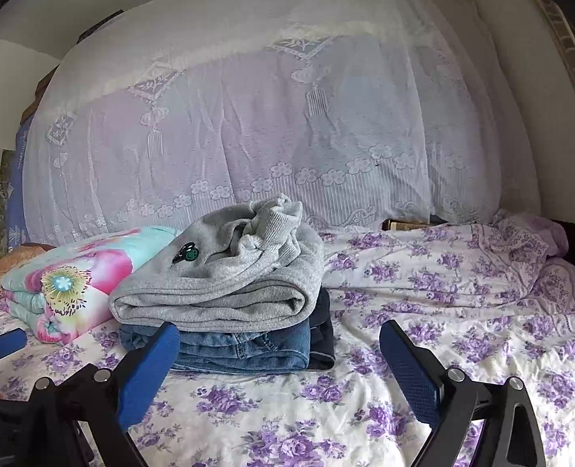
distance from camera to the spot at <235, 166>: 0.578 m
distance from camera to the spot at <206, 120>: 0.571 m
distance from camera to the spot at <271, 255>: 0.239 m
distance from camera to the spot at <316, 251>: 0.277 m
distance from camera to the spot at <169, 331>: 0.097 m
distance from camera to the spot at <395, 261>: 0.420 m
